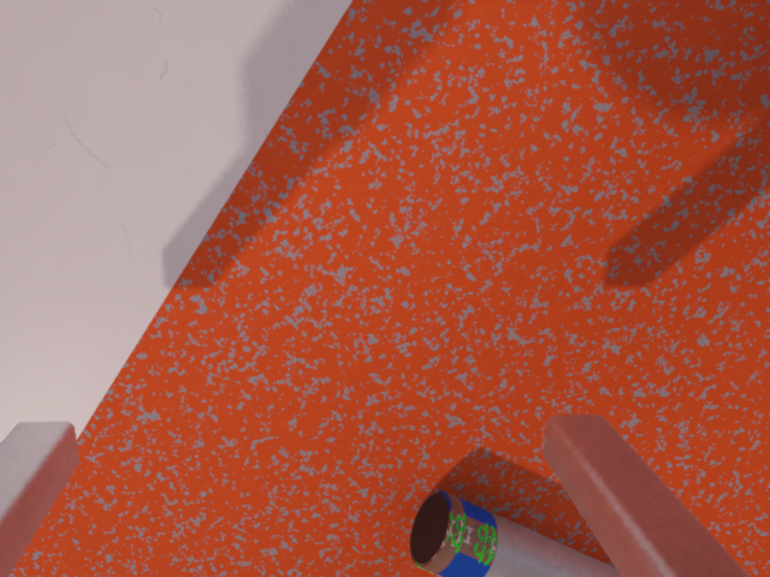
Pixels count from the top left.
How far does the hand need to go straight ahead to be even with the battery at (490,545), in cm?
1.8 cm
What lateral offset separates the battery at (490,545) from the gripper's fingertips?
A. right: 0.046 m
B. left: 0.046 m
A. right: 0.046 m
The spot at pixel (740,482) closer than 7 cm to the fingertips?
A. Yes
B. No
B. No
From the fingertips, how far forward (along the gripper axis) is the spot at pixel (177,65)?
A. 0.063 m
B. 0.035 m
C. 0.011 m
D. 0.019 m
B. 0.035 m
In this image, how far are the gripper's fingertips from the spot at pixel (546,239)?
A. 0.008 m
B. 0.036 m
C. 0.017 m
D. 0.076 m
D. 0.076 m
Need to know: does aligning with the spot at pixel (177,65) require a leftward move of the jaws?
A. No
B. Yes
B. Yes
